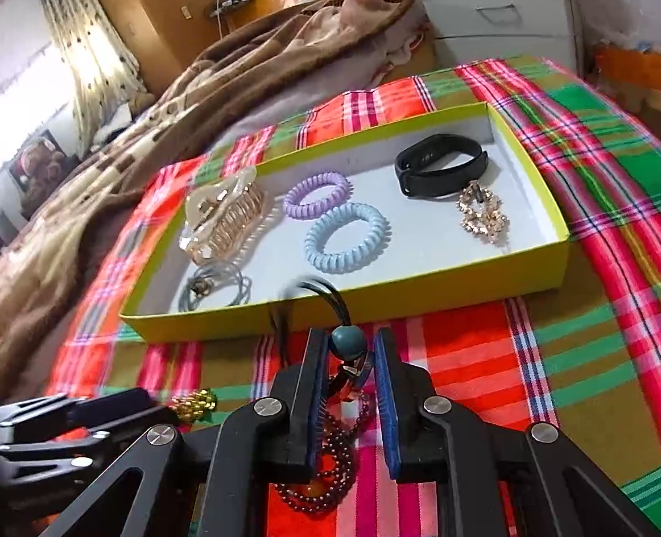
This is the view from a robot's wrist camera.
**Could you estimate how far the spot at x=409, y=122 is from the camera (centimeters)?**
24.2

**From where this photo was taken, how far away is the spot at x=327, y=191 (centimeters)?**
27.3

**Is the spot at x=399, y=399 farther from the camera than the spot at x=149, y=210, or is it the other way around?**
spot at x=149, y=210

**the spot at x=518, y=240 vs the spot at x=250, y=4, which is further away**
spot at x=250, y=4

**For the log: distance between the spot at x=327, y=191 and the spot at x=518, y=240 (centimeters)?**
15.4

**need distance the spot at x=149, y=210 to the spot at x=250, y=4
In centimeters, please.**
179.7

**Measure the spot at x=399, y=399 to the spot at x=409, y=122, straight line. In centimeters, please.**
21.7

